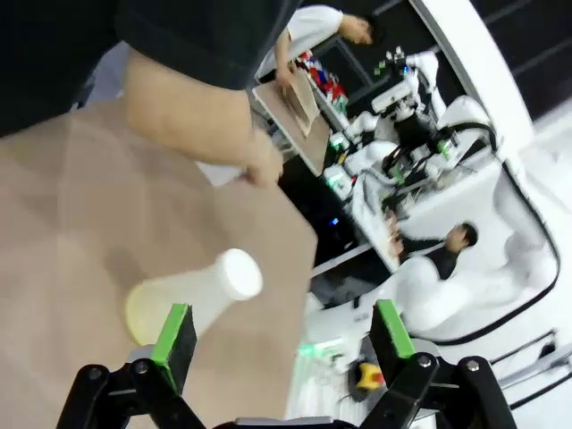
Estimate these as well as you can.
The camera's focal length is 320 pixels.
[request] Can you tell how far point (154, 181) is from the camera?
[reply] about 52.8cm
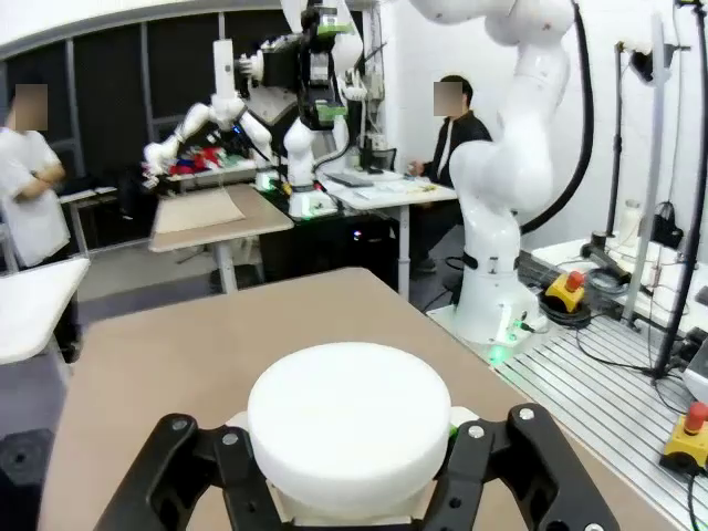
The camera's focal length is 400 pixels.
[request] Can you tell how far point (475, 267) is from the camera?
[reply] about 75.8cm
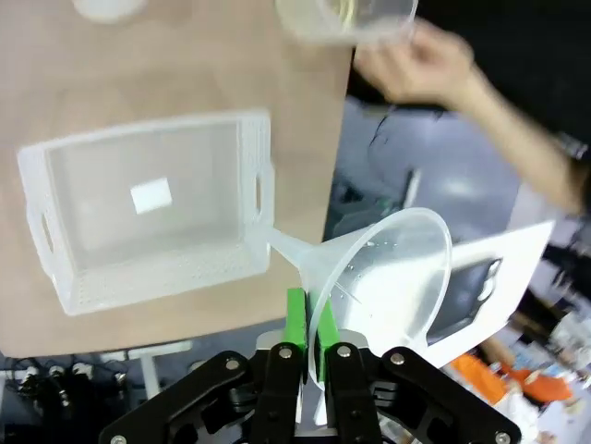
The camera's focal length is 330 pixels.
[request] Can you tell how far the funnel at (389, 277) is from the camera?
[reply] about 18.7cm
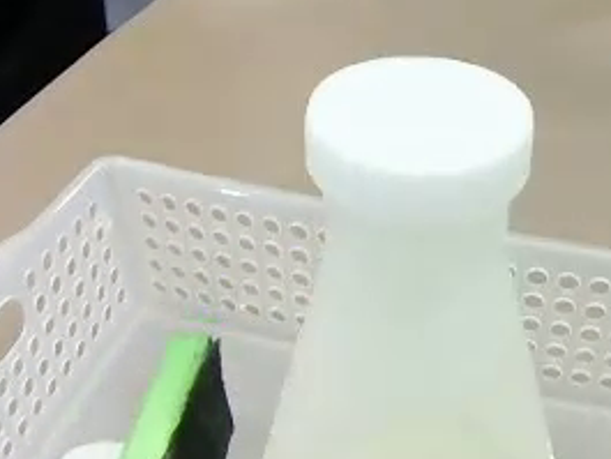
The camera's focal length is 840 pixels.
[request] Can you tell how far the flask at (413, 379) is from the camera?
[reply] about 18.9cm
